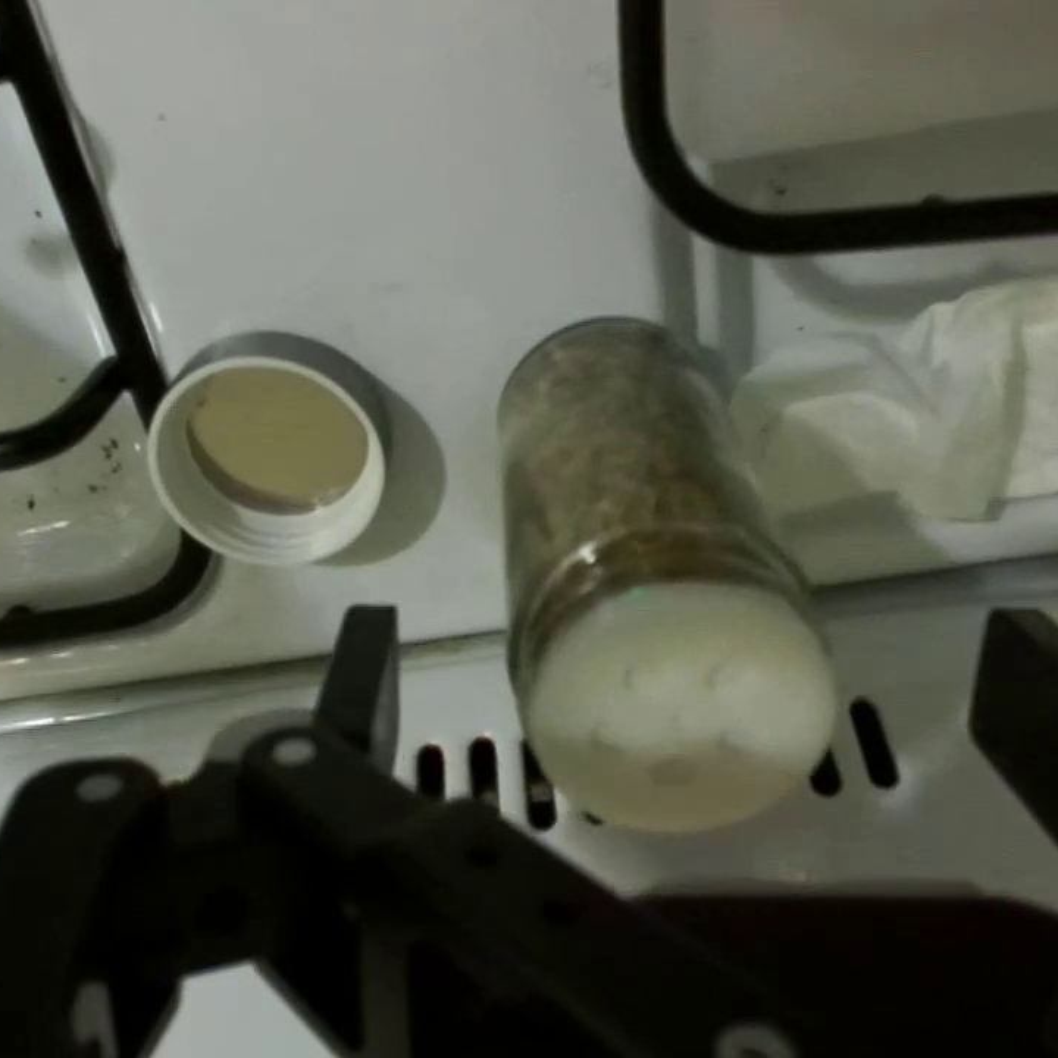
**Question:** Does the jar near <666, 648> fit in 0.017 m of space side to side?
**Answer:** no

**Question:** Estimate depth: the jar near <666, 648>. Report lengths in meters.
**Answer:** 0.133 m

